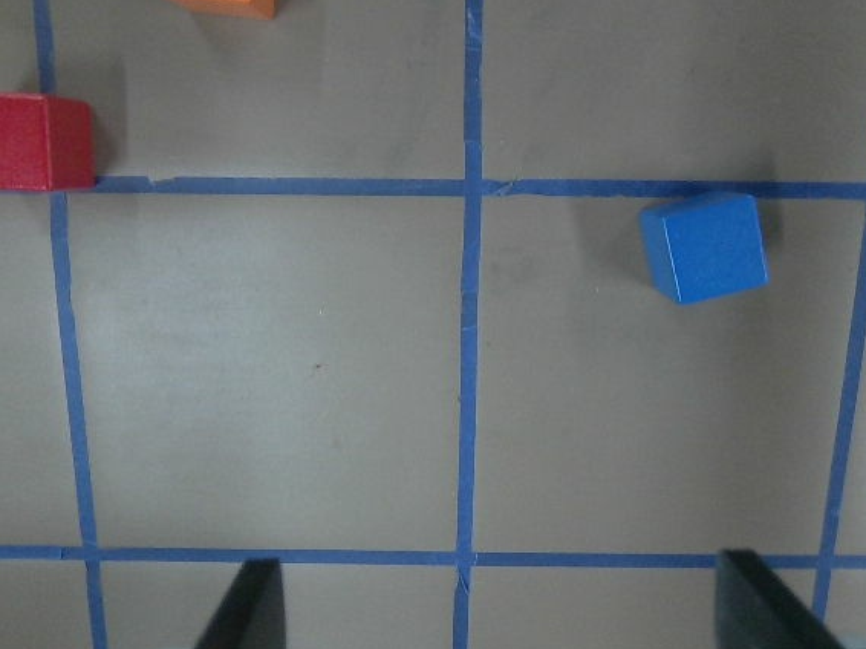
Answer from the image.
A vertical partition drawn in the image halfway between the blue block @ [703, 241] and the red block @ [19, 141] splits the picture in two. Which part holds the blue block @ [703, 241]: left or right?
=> Right.
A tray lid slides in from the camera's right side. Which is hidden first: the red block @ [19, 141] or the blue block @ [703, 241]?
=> The blue block.
